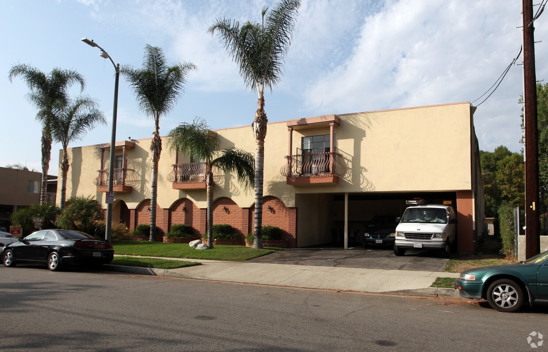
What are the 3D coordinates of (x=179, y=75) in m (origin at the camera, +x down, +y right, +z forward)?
(-5.21, -4.89, 22.27)

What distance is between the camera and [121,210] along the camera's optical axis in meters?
27.1

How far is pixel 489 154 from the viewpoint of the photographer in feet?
189

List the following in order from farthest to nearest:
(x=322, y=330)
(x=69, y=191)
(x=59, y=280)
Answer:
(x=69, y=191)
(x=59, y=280)
(x=322, y=330)

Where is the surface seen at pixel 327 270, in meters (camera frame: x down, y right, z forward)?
(2.87, 1.61, 13.08)

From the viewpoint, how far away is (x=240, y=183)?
20.8m

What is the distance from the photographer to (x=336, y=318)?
7.24 m

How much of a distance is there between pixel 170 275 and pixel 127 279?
1.52 metres

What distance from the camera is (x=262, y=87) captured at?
17.8 metres

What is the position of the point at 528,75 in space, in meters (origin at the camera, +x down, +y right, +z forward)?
(-2.58, 6.57, 11.12)

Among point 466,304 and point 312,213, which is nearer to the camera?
point 466,304

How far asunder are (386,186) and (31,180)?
34.5 meters

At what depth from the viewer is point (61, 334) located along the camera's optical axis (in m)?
5.83

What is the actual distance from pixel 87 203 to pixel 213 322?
1723 cm

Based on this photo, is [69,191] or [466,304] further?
[69,191]

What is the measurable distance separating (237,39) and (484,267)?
12936 mm

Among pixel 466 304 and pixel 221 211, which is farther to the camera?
pixel 221 211

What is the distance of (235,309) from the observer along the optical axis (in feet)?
25.5

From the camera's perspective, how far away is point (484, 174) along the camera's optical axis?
50.1 m

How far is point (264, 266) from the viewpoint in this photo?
14195mm

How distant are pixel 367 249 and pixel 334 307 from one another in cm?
1068

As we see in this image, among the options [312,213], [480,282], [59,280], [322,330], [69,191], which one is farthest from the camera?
[69,191]

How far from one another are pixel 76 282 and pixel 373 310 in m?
7.44
